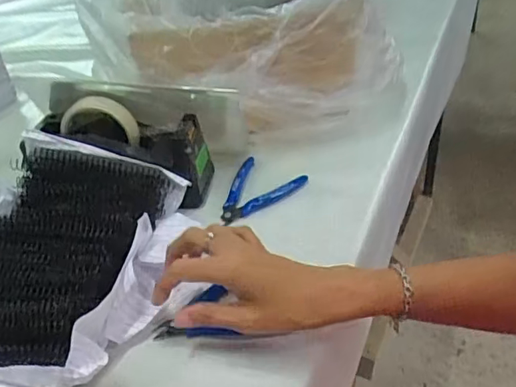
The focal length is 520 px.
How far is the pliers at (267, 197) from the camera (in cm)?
61.2
